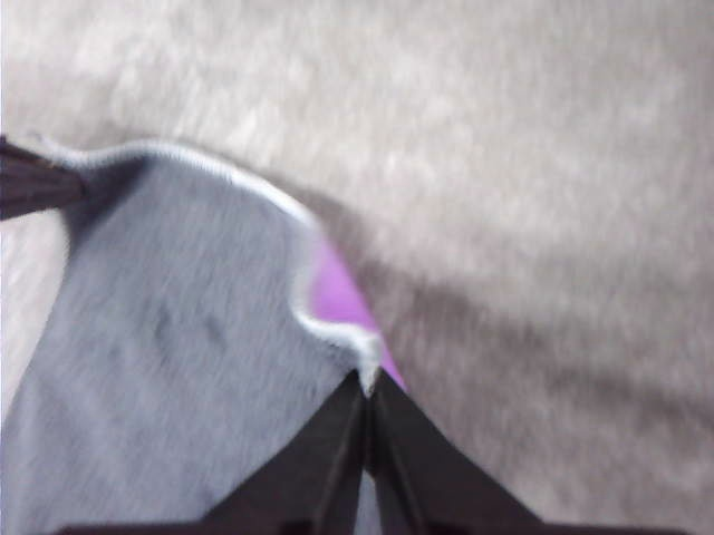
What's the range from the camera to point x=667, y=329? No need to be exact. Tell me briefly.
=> Around 0.11 meters.
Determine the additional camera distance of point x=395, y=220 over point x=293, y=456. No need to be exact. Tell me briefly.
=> By about 0.08 meters.
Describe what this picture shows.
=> A dark gripper is at the pale edge of a grey cloth, with a patch of purple showing beside it, on a mottled light grey surface.
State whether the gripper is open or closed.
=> Closed, or nearly so
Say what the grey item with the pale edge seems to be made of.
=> It seems to be made of soft fabric.
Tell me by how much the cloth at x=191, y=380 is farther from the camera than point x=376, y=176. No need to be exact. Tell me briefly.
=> Just about 0.03 meters.
